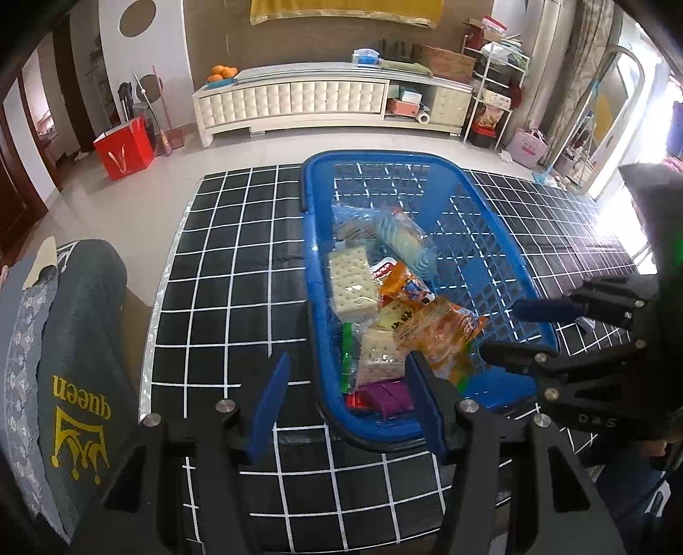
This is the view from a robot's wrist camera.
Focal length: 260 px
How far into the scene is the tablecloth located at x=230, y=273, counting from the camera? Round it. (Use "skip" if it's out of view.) 32 cm
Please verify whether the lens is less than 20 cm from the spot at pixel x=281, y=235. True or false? false
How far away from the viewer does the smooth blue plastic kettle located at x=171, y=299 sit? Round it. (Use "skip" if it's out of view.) skip
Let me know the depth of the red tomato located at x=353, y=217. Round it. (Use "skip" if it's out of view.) skip
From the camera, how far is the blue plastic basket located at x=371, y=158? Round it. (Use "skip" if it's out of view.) 26 cm
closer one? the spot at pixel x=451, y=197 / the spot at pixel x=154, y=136 the spot at pixel x=451, y=197
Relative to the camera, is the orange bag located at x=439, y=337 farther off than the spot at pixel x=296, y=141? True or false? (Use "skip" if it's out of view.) false
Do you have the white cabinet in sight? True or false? true
